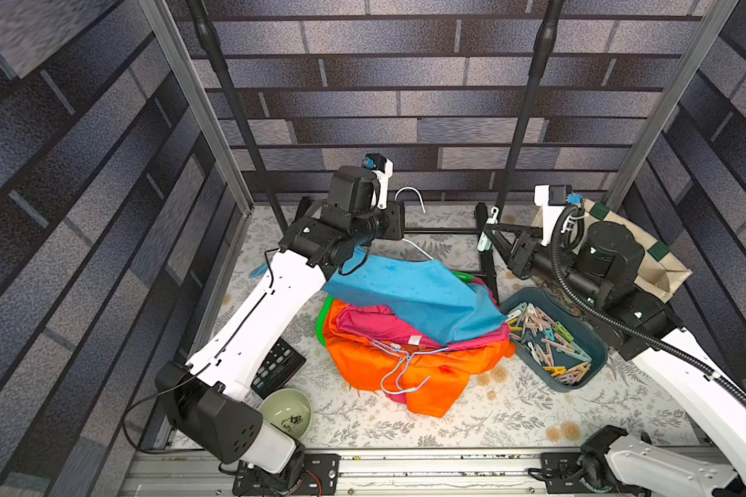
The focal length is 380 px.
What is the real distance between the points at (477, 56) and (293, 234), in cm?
67.5
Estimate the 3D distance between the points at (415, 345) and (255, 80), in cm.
76.1
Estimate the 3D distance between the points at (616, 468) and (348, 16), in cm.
102.1
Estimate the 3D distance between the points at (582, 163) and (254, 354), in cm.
107.2
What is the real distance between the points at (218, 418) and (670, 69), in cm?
116.8
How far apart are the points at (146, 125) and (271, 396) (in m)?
0.627
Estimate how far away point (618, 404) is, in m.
0.846
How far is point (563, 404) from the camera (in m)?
0.847
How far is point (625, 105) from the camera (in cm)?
101.9
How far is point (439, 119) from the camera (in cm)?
104.9
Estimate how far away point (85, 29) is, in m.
0.646
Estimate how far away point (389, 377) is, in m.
0.746
